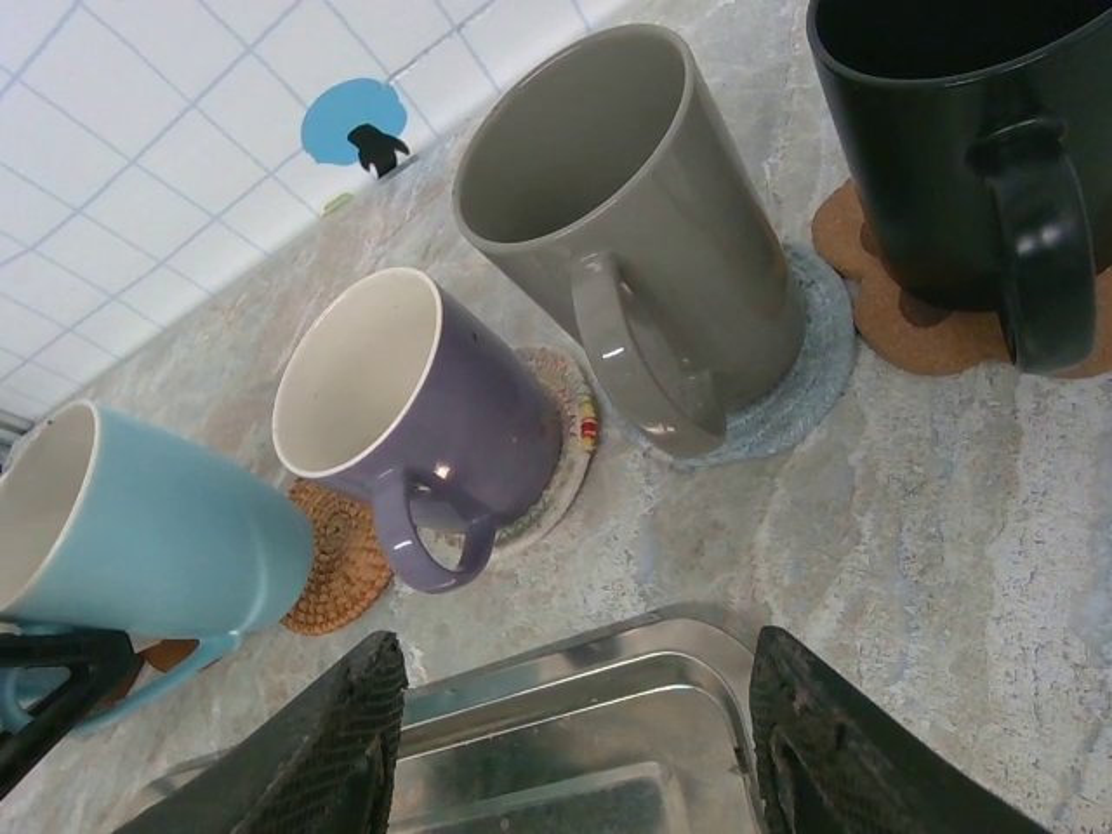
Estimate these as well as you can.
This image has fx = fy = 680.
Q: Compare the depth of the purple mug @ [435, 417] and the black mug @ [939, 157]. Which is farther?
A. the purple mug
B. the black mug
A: A. the purple mug
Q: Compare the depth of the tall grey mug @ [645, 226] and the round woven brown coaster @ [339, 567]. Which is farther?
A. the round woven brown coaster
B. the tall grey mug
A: A. the round woven brown coaster
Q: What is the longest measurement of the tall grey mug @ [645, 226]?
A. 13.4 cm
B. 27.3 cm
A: A. 13.4 cm
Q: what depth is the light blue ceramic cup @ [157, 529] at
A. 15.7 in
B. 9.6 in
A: B. 9.6 in
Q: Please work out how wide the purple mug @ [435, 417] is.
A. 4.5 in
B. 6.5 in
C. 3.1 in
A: C. 3.1 in
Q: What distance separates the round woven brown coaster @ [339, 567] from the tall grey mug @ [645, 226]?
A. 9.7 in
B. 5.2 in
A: A. 9.7 in
